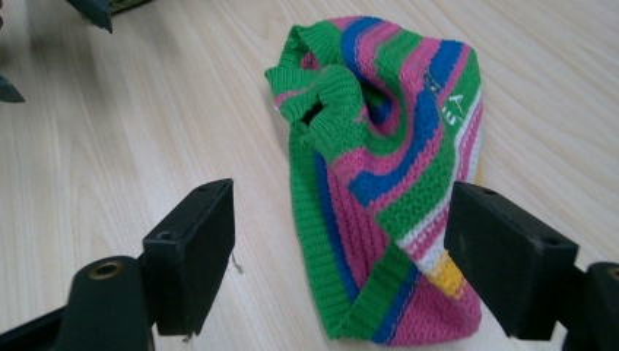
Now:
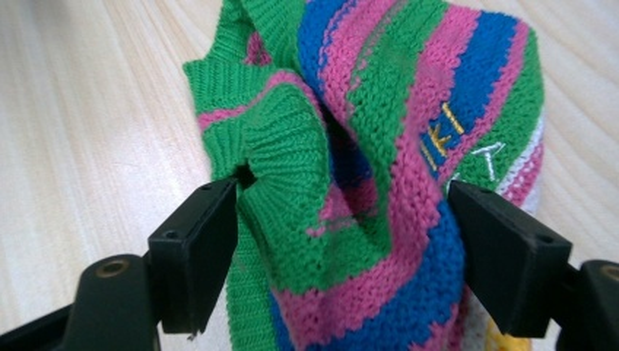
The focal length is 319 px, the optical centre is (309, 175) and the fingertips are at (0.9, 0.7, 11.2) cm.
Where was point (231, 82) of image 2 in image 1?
[296, 78]
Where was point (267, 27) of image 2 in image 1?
[318, 47]
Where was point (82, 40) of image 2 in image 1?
[189, 65]
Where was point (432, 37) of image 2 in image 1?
[414, 51]
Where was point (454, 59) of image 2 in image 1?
[427, 60]
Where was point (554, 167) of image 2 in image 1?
[494, 127]
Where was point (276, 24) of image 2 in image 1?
[324, 44]
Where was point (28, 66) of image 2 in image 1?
[154, 81]
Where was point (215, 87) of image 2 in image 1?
[287, 80]
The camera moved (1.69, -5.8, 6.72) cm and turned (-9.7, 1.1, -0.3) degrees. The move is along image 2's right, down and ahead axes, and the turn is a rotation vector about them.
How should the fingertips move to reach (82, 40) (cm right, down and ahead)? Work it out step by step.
Same point in image 1: (189, 65)
Lens distortion: small
With the camera's turn undone = (189, 65) rotated by (9.7, -1.1, 0.3) degrees = (173, -2)
Parallax in x = 173 - 82 = 91 px
Pixels from centre = 173 - 309 = -136 px
Depth = (focal length · move right - pixels from centre · move ahead) / parallax = (319 · 1.69 - (-136) · 6.72) / 91 = (539.11 - (-913.92)) / 91 = 1453.03 / 91 = 16.0 cm
Right of the camera = (x - centre x) · depth / focal length = (82 - 309) · 16.0 / 319 = -11.4 cm
Down from the camera = (y - centre y) · depth / focal length = (40 - 175) · 16.0 / 319 = -6.8 cm
From the fingertips = (right, down, depth) - fingertips = (-11.4, -6.8, 16.0) - (0.9, 0.7, 11.2) = (-12.3, -7.5, 4.8) cm
Between the fingers? no
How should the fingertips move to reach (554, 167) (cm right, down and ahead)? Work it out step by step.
Same point in image 1: (494, 127)
Lens distortion: small
With the camera's turn undone = (494, 127) rotated by (9.7, -1.1, 0.3) degrees = (494, 72)
Parallax in y = 72 - 167 = -95 px
Pixels from centre = 72 - 175 = -103 px
Depth = (focal length · move down - pixels from centre · move ahead) / parallax = (319 · (-5.8) - (-103) · 6.72) / (-95) = (-1850.2 - (-692.16)) / (-95) = -1158.04 / (-95) = 12.2 cm
Right of the camera = (x - centre x) · depth / focal length = (554 - 309) · 12.2 / 319 = 9.4 cm
Down from the camera = (y - centre y) · depth / focal length = (167 - 175) · 12.2 / 319 = -0.3 cm
From the fingertips = (right, down, depth) - fingertips = (9.4, -0.3, 12.2) - (0.9, 0.7, 11.2) = (8.5, -1.0, 1.0) cm
Between the fingers? no
